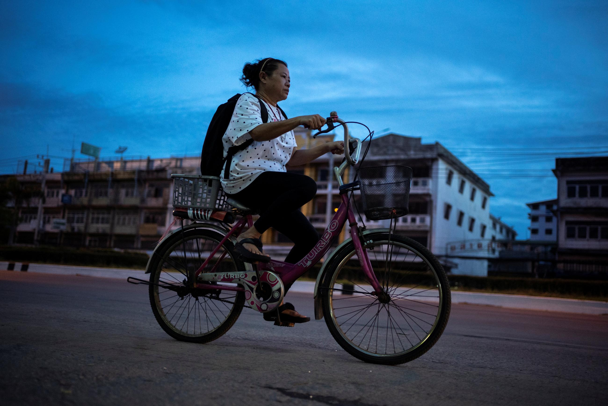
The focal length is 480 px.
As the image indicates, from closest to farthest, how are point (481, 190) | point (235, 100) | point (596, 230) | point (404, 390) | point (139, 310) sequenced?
point (404, 390) < point (235, 100) < point (139, 310) < point (596, 230) < point (481, 190)

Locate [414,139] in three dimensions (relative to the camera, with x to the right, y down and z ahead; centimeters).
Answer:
(790, -451, 3450)

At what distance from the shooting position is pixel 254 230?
3062 mm

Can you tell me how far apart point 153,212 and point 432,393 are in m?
46.8

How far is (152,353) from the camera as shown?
2570 millimetres

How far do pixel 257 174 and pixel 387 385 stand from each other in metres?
1.50

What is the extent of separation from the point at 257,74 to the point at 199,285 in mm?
1508

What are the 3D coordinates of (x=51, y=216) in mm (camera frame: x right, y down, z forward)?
(-27507, 1475, 52562)

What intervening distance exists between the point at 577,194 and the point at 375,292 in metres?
34.2

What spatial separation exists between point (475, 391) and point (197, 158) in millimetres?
45125

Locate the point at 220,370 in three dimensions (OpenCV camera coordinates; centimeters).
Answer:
(-38, 77, 222)

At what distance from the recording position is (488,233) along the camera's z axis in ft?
149

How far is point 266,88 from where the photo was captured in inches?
131

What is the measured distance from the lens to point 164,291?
3615 millimetres

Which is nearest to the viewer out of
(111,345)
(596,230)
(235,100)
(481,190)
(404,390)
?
(404,390)

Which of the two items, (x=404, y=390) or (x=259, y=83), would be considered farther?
(x=259, y=83)

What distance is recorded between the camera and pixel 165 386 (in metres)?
1.87

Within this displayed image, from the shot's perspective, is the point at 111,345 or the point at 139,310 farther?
the point at 139,310

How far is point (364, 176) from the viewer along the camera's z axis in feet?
9.60

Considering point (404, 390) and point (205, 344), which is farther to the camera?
point (205, 344)

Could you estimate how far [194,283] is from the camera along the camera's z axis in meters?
3.30

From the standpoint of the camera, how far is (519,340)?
15.8 ft

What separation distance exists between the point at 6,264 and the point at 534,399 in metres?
17.9
